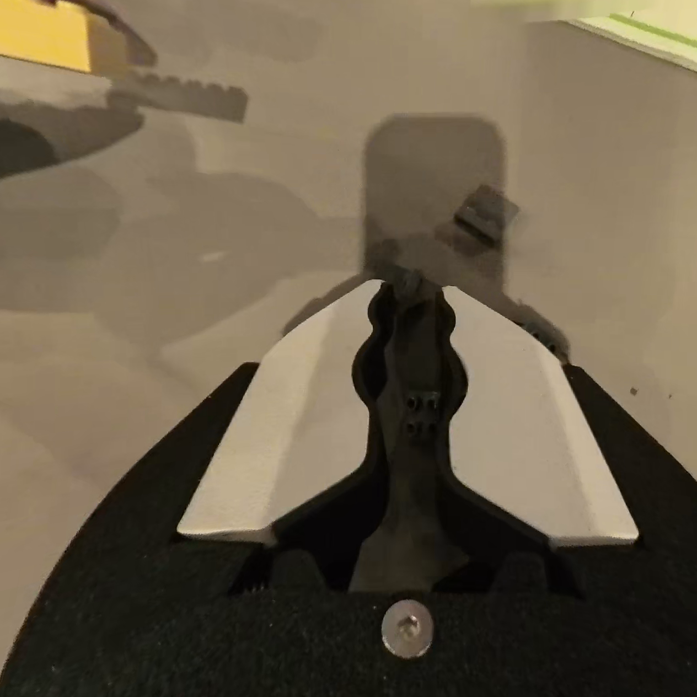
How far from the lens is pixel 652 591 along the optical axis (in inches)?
2.09

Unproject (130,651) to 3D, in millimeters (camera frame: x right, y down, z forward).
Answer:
(-23, 33, 55)

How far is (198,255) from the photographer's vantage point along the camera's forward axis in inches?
6.62

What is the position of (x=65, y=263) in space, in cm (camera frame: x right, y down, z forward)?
(-10.1, -3.3, 18.0)

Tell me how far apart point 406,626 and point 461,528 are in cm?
2.3

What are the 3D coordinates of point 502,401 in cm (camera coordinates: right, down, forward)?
(3.1, 1.0, 8.2)

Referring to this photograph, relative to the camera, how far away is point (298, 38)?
0.530 ft

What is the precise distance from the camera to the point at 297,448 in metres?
0.079

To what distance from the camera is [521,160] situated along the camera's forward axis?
5.57 inches

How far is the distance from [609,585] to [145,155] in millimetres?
191

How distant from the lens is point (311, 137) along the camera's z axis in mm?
159

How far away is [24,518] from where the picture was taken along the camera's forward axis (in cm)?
18.0

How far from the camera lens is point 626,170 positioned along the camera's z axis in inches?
5.23

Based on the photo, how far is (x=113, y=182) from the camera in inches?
6.96

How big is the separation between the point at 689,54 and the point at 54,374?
0.810 ft
